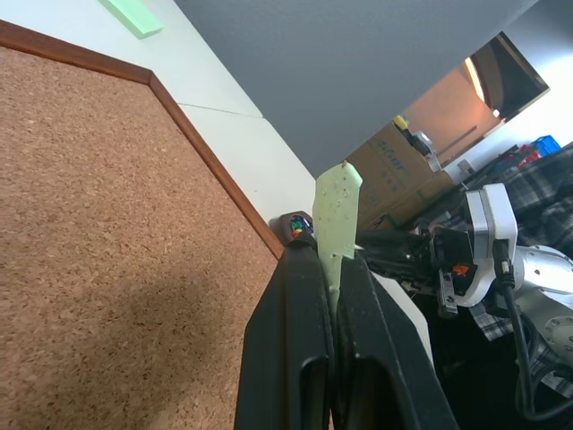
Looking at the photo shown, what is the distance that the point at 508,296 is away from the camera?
23.1cm

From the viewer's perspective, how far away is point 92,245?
5.44 inches

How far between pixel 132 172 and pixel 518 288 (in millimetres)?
289

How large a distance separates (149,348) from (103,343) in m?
0.02

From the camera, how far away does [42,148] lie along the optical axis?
5.85 inches

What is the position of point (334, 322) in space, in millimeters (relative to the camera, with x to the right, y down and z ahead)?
(9, 21, 70)

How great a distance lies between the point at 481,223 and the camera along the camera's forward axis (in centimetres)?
22.9

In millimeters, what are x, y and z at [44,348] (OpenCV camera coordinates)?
(-73, 39, 103)

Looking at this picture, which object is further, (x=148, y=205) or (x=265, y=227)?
(x=265, y=227)

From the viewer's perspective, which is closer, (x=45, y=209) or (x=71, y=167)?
(x=45, y=209)

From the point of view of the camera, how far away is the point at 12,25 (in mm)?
178

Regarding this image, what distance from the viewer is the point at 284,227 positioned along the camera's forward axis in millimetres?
303

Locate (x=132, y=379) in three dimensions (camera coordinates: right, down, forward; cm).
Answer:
(-5.3, 5.5, 11.9)

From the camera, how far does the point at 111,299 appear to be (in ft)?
0.43

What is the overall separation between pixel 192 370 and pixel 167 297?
3.2 cm

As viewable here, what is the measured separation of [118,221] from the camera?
0.16 m

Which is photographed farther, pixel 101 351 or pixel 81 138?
pixel 81 138

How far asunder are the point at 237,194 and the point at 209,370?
14.3 centimetres

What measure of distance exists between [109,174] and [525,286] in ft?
0.98

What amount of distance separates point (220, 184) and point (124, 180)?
0.295 feet

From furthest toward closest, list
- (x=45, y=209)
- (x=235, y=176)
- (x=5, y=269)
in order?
(x=235, y=176) > (x=45, y=209) > (x=5, y=269)

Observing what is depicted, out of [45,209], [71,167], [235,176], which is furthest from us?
[235,176]

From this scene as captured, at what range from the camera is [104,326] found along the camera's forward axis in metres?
0.12
